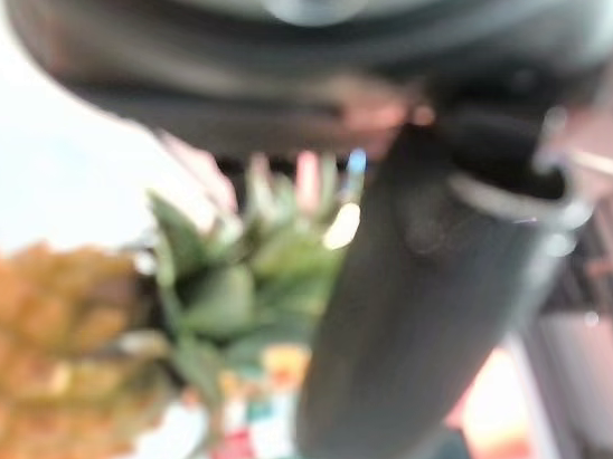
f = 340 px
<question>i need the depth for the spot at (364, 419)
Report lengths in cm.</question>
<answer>7.8 cm</answer>
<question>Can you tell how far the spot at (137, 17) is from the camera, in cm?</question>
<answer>4.3 cm</answer>
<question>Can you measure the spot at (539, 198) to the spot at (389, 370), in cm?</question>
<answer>4.3 cm</answer>
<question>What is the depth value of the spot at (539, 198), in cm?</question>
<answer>5.3 cm</answer>
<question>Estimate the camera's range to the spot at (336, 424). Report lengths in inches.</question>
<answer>3.2 in</answer>
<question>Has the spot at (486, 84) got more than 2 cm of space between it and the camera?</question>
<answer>yep</answer>
